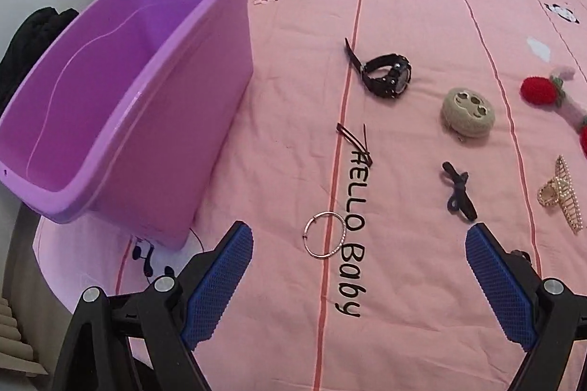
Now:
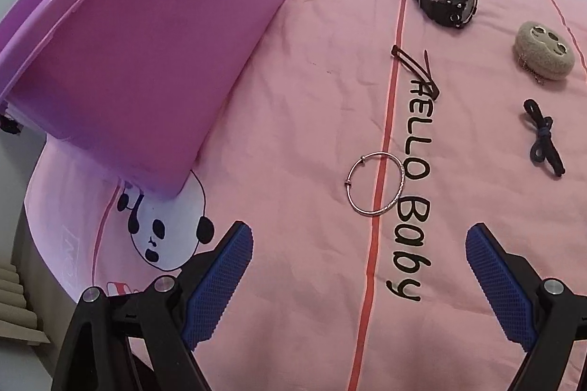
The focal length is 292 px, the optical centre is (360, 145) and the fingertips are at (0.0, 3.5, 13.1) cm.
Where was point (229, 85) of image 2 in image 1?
[212, 160]
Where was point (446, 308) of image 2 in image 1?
[379, 322]
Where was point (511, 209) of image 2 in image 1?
[430, 251]
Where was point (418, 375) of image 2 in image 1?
[364, 369]
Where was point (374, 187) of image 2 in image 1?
[324, 237]
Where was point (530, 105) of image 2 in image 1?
[447, 166]
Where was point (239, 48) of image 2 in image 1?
[218, 131]
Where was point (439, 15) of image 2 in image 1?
[377, 89]
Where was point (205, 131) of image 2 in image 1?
[198, 199]
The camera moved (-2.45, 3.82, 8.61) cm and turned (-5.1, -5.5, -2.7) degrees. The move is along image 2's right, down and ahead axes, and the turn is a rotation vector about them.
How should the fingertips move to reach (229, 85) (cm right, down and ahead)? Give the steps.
In image 1: (212, 160)
Lens distortion: too large to triangulate
Estimated depth: about 24.9 cm
Right of the camera: about -12.2 cm
Down from the camera: about -5.7 cm
From the fingertips = (right, down, depth) - fingertips = (-12.2, -5.7, 24.9) - (0.0, 3.5, 13.1) = (-12.2, -9.2, 11.8) cm
Is that point where the fingertips would close? no
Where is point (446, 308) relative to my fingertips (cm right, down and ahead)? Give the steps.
In image 1: (379, 322)
Lens distortion: too large to triangulate
Estimated depth: about 17.5 cm
Right of the camera: about 6.0 cm
Down from the camera: about 11.4 cm
From the fingertips = (right, down, depth) - fingertips = (6.0, 11.4, 17.5) - (0.0, 3.5, 13.1) = (6.0, 7.9, 4.4) cm
Is that point where the fingertips would close? no
